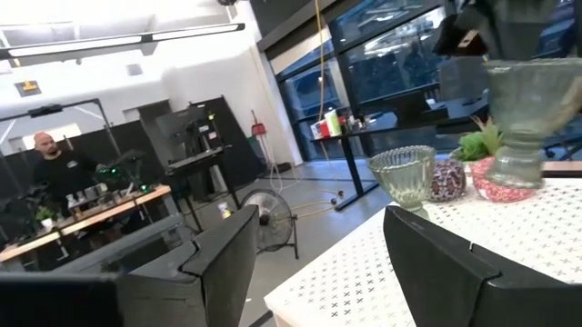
Is the target, the patterned holder @ (449,180), left or right of where the fingers are? Format: JSON
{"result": "right"}
Should you shift left or right to be lined up with the pink holder @ (489,192)? Format: JSON
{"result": "right"}
How deep is the patterned holder @ (449,180) relative to the fingertips, in the gripper's pointing direction? [centimeters] Format: JSON
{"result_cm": 23.1}
With 8 cm more along my pointing direction, would I still be short of the pink holder @ (489,192)? Format: JSON
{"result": true}
